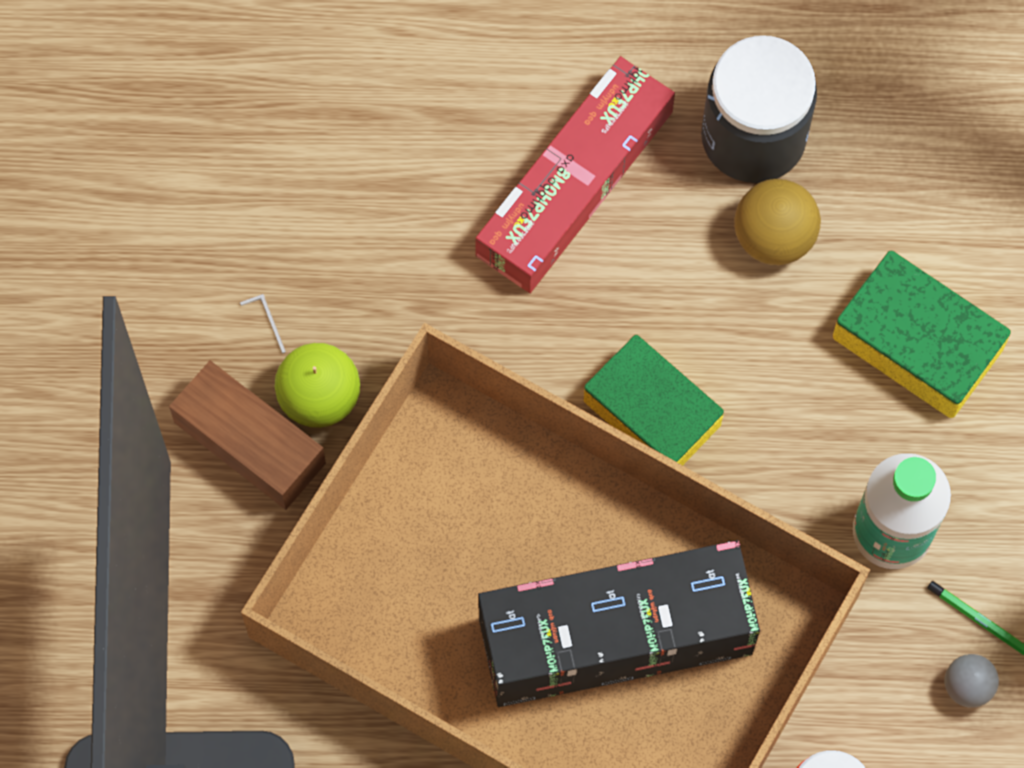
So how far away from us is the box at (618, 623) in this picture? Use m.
2.28 m.
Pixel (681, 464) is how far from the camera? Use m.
2.39 m.
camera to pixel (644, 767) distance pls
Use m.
2.32 m.
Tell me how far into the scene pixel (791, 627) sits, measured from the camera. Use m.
2.36 m.
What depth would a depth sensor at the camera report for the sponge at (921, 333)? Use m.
2.39 m.
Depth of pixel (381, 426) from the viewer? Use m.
2.38 m.
